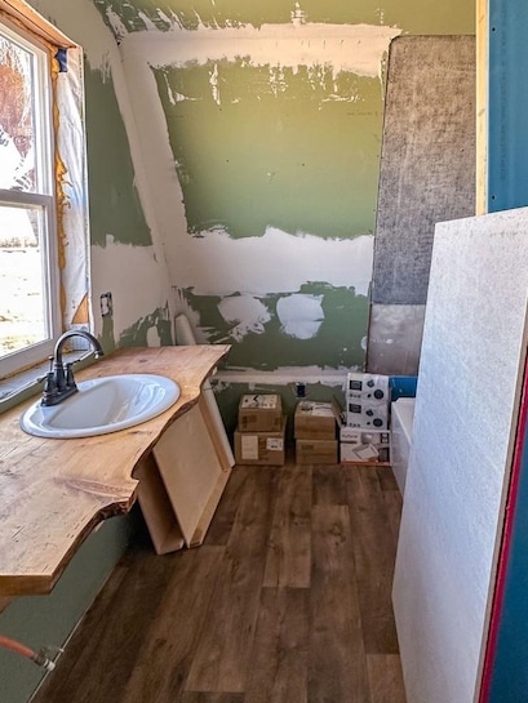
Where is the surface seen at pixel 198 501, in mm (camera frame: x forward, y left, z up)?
(2395, 334, -740)

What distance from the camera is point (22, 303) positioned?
1.65 m

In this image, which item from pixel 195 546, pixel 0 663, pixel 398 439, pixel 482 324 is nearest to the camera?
pixel 482 324

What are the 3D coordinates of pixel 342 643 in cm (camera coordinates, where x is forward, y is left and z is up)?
(169, -28, -100)

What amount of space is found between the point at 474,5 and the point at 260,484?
2645 mm

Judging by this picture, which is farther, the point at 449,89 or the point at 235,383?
the point at 235,383

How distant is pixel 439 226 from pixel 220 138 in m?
1.25

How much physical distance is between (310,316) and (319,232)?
595 mm

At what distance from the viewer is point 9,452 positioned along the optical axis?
3.76 feet

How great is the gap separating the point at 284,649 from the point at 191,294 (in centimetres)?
184

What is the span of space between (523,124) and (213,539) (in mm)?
2129

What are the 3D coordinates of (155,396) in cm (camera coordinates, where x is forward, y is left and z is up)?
(149, 36, -13)

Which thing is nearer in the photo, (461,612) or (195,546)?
(461,612)

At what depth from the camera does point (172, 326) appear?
2768mm

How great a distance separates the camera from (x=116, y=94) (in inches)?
72.1

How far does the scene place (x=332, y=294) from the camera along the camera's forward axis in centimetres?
265

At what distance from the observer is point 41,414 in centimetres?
132

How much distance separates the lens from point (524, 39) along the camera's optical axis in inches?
36.1

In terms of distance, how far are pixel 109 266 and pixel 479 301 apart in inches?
61.3

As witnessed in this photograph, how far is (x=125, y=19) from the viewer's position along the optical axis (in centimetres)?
165

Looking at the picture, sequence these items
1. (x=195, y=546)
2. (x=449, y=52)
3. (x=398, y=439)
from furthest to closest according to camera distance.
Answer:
(x=398, y=439) > (x=195, y=546) > (x=449, y=52)

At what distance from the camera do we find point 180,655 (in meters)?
1.68
